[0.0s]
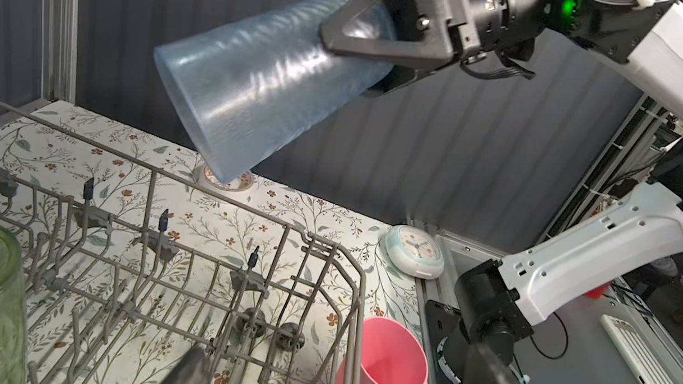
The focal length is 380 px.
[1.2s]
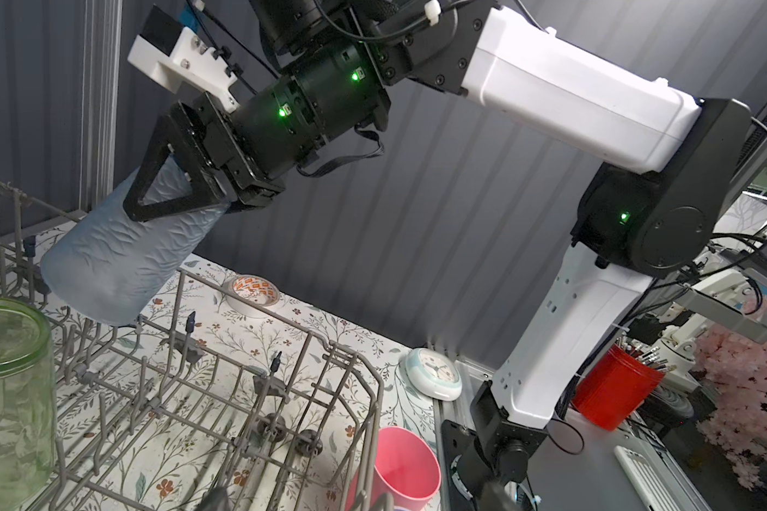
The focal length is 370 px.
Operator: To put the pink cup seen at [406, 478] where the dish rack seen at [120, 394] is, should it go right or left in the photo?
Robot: Left.
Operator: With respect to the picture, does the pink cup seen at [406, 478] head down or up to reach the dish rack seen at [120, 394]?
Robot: Up.
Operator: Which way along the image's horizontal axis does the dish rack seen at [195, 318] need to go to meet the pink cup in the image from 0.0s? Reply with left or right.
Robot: Right.
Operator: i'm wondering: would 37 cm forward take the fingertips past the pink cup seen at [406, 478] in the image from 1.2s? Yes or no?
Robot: Yes.
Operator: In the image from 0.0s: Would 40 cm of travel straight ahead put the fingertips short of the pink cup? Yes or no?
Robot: No.
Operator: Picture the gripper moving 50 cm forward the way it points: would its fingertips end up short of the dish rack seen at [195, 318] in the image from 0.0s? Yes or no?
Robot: No.
